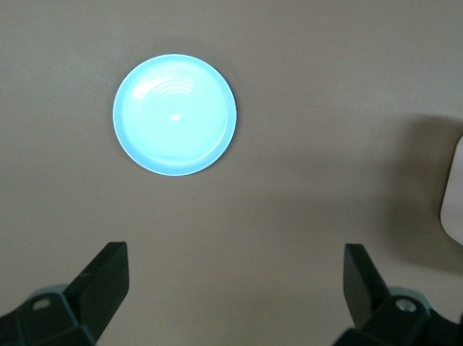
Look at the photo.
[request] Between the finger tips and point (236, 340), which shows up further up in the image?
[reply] The finger tips are further up in the image.
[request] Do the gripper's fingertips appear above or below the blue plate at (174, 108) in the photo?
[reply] The gripper's fingertips appear below the blue plate at (174, 108) in the photo.
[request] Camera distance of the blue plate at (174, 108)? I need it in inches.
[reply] The distance from the camera to the blue plate at (174, 108) comes out to 22.3 inches.
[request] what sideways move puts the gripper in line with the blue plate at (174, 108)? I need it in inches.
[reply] The horizontal offset in the image from the tool tip to the blue plate at (174, 108) is 4.7 inches left.
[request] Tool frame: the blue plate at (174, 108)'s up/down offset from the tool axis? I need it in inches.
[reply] The tool-frame vertical offset from the gripper line to the blue plate at (174, 108) comes out to 2.1 inches up.
